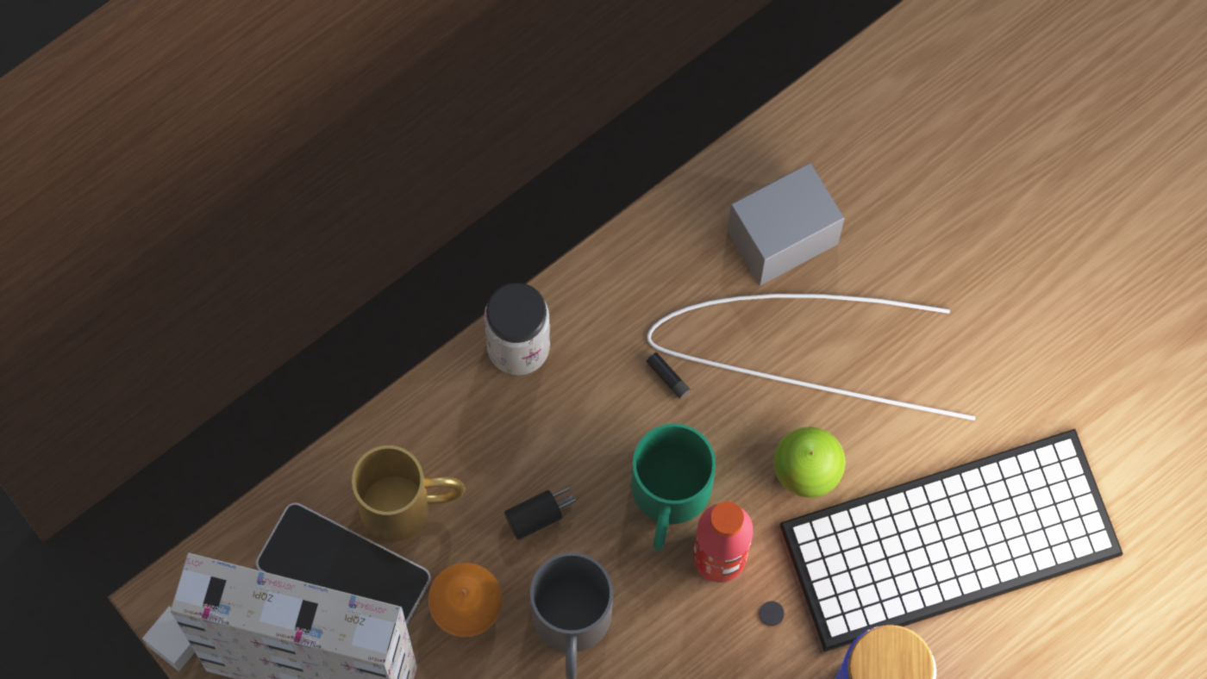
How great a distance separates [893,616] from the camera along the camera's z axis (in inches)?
116.62

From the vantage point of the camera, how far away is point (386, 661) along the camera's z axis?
2684mm

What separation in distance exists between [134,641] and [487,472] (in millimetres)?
1048

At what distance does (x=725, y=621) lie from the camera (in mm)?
2977

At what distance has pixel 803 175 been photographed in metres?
3.022

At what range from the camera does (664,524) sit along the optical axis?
9.611ft

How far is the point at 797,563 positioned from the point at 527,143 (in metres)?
1.119

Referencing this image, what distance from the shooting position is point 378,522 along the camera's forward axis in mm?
2928

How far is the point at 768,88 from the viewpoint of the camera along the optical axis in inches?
162.91

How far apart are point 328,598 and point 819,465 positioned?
0.523 m

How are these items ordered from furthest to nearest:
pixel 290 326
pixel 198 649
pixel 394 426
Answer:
pixel 290 326, pixel 394 426, pixel 198 649

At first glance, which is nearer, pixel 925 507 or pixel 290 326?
pixel 925 507

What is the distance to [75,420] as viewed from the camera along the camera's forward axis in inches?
144.02

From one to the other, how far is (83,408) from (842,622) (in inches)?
42.87

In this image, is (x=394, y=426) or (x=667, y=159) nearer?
(x=394, y=426)

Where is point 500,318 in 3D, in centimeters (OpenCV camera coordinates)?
(-9.7, -2.0, 293.7)

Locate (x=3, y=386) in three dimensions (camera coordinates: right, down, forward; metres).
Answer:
(-0.652, 0.051, 3.405)
